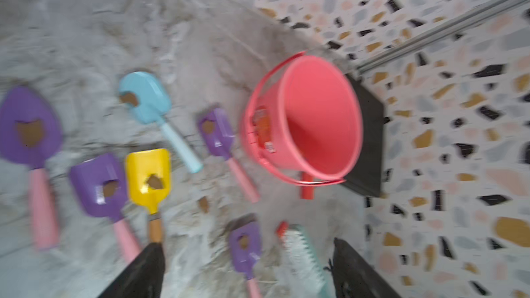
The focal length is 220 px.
Q1. State the lateral offset of the purple hand trowel at (244, 239) with respect to the gripper tips.
A1. 0.8 cm left.

Q2. Give me the range from the camera to the purple hand trowel at (244, 239).
A2. ~45.0 cm.

